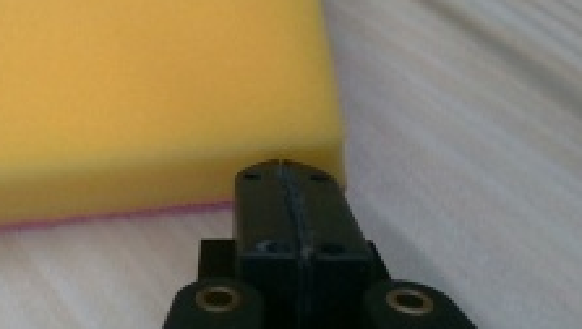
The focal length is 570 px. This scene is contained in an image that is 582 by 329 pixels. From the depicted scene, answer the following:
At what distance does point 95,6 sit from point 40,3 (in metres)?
0.01

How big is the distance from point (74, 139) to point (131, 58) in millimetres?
20

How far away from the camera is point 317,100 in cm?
10.6

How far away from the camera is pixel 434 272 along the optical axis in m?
0.12

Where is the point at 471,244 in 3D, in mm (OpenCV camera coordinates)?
(37, 17, 124)

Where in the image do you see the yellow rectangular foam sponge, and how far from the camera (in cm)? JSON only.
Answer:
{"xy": [63, 48], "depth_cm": 10.9}

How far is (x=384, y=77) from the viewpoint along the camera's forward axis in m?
0.14

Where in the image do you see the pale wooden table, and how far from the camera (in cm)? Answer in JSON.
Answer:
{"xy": [518, 113], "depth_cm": 13.6}

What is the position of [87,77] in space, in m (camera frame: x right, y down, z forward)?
(-0.040, -0.017, 0.106)

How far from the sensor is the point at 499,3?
0.488 ft

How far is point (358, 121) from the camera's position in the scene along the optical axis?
0.14 metres

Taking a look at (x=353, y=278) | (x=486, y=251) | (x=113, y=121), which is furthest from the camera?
(x=486, y=251)

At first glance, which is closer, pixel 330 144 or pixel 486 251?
pixel 330 144

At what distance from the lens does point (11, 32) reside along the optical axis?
0.361 feet

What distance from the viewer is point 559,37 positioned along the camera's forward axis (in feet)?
0.47

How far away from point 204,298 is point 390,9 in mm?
102

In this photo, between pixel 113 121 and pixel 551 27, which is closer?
pixel 113 121

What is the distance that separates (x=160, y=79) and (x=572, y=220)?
9.0cm

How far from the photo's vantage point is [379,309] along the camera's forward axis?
0.07m
